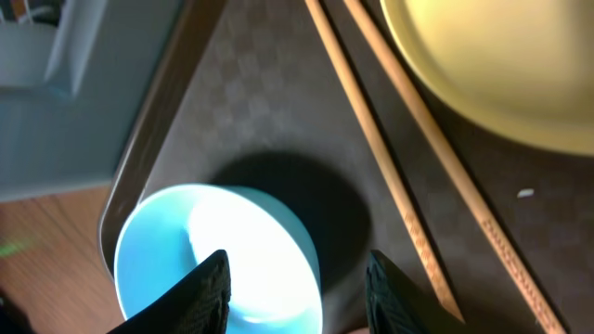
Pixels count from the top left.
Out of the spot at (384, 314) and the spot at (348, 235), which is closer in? In the comparison between the spot at (384, 314) and the spot at (348, 235), the closer to the camera is the spot at (384, 314).
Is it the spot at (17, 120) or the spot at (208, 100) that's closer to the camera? Checking the spot at (17, 120) against the spot at (208, 100), the one with less depth is the spot at (17, 120).
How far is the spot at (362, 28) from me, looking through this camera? The camera depth at the spot at (362, 28) is 0.153m.
